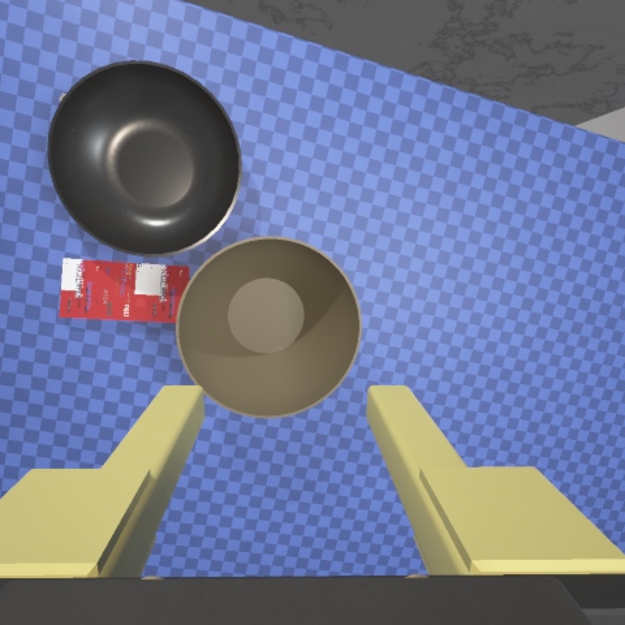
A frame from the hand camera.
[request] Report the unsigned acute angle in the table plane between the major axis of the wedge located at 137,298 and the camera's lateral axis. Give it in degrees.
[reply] 5°
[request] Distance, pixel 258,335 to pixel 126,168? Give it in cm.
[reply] 23.3 centimetres
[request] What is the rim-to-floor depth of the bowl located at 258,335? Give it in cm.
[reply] 8.3 centimetres
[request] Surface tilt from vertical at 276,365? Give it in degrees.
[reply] 34°
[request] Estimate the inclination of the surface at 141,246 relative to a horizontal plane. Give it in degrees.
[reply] 53°
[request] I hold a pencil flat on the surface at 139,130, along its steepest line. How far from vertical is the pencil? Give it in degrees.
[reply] 88°
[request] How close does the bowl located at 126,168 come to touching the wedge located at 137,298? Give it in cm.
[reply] 3.1 centimetres
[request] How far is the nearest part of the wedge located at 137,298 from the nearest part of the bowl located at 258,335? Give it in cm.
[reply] 3.1 centimetres
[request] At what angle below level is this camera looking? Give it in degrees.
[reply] 76°
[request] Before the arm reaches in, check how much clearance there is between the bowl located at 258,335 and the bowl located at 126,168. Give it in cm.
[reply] 3.2 centimetres
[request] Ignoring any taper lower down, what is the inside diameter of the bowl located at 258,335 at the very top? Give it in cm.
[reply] 17.8 centimetres
